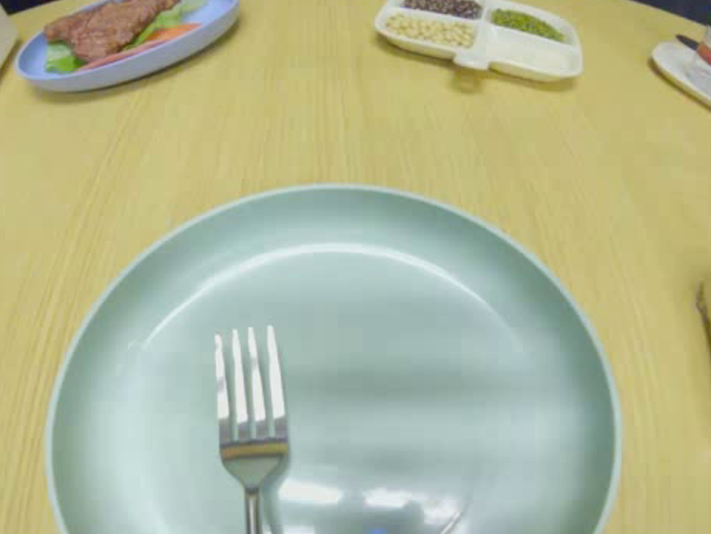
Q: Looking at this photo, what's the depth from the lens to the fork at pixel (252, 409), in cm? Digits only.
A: 17.1
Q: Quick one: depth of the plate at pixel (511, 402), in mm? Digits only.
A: 177
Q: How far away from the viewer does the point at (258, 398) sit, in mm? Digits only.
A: 174
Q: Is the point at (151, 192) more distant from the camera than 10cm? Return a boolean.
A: True
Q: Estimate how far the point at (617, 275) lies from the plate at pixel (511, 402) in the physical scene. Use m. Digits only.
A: 0.108
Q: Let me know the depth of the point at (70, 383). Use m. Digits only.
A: 0.154
